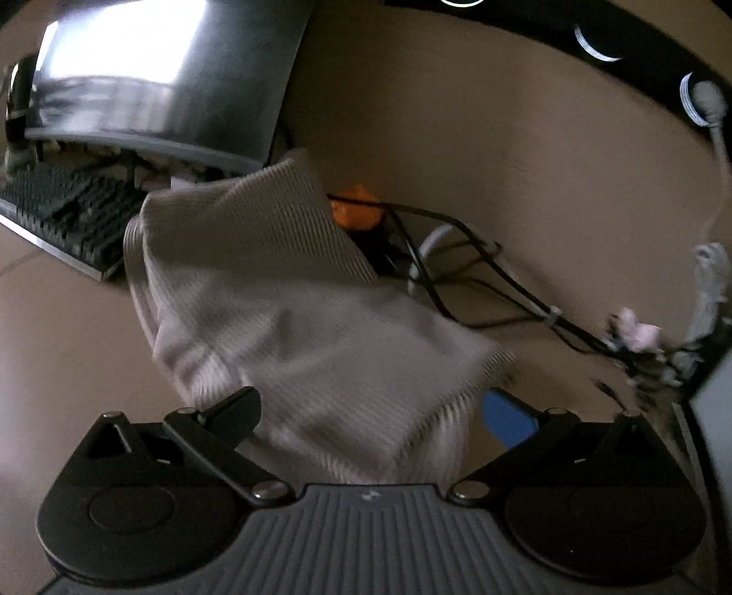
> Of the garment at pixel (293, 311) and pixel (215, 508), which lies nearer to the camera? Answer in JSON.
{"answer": "pixel (215, 508)"}
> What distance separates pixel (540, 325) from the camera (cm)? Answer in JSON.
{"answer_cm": 33.7}
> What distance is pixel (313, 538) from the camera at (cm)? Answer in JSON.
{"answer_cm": 4.2}
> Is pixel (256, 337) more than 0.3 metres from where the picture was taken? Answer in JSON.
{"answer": false}
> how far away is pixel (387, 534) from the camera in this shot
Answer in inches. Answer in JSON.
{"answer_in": 1.7}
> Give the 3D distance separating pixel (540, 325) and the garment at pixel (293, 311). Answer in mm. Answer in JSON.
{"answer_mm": 261}
